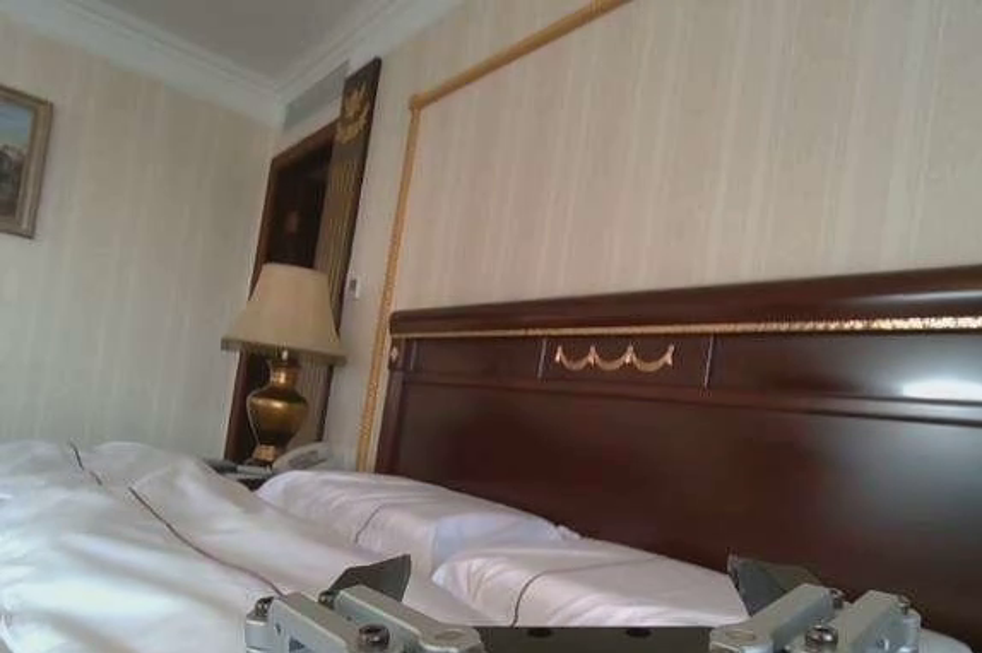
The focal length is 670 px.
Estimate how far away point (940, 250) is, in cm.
102.6
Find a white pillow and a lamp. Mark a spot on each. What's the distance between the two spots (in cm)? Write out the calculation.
White pillow: pixel (389, 513), depth ≈ 137.4 cm
Lamp: pixel (286, 320), depth ≈ 229.2 cm
Gap across the image ≈ 76.6 cm
Depth gap = 229.2 - 137.4 = 91.8 cm
Total distance = √(gap across the image² + depth gap²) = √(76.6² + 91.8²) = 119.6 cm
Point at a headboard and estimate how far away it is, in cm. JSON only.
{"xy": [880, 431], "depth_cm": 102.7}
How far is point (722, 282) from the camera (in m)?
1.314
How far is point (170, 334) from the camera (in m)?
3.299
